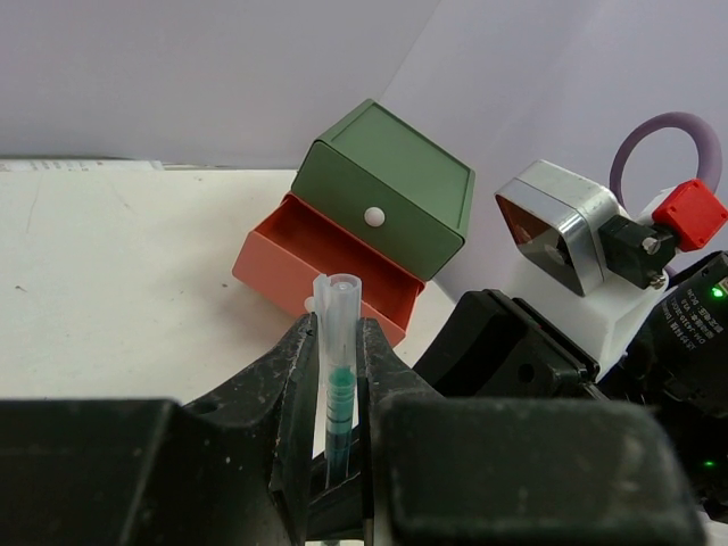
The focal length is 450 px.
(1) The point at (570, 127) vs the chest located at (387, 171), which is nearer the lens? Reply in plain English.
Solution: Of the chest located at (387, 171) and the point at (570, 127), the one nearer the lens is the chest located at (387, 171).
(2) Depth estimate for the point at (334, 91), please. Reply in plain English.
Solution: From the viewpoint of this photo, the point at (334, 91) is 797 millimetres away.
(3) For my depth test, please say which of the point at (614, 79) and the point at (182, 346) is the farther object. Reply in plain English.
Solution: Of the two, the point at (614, 79) and the point at (182, 346), the farther is the point at (614, 79).
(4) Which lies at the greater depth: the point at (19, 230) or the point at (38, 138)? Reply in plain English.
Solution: Of the point at (19, 230) and the point at (38, 138), the more remote from the camera is the point at (38, 138).
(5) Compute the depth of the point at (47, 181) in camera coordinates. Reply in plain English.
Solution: The point at (47, 181) sits 524 millimetres from the camera.
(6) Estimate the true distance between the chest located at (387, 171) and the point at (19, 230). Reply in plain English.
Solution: The actual distance between the chest located at (387, 171) and the point at (19, 230) is close to 391 millimetres.
